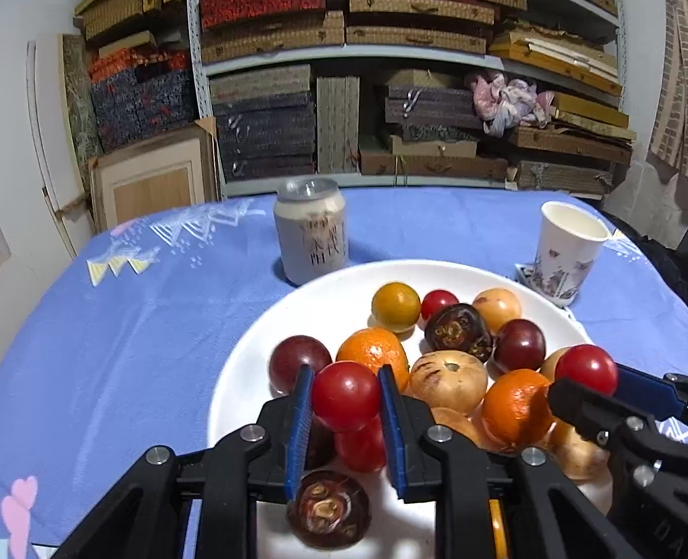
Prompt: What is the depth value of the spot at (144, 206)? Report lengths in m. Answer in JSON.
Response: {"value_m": 1.062}

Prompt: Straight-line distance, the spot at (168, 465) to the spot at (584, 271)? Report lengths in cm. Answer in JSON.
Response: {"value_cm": 31.8}

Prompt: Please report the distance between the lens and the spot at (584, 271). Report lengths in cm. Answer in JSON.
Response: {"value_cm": 22.6}

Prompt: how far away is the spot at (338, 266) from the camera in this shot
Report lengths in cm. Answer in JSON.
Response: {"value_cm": 28.6}

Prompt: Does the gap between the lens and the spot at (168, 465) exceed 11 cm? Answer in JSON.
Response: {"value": false}

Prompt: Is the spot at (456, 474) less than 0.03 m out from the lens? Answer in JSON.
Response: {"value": false}

